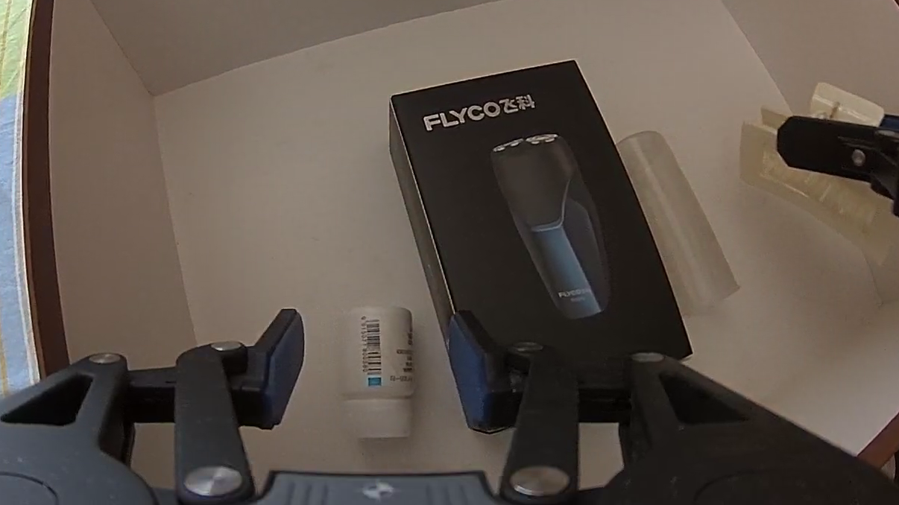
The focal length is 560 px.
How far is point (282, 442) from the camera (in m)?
0.199
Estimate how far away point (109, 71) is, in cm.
20.2
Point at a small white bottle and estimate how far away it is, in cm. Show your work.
Pixel: (373, 333)
Edges: (341, 373), (413, 370)
Apparent size = sqrt((413 - 341)^2 + (373 - 370)^2) = 72 px
True size ≈ 2.6 cm
Distance = focal length * true size / apparent size = 560 * 2.6 / 72 = 20.2 cm
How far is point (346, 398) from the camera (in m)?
0.186
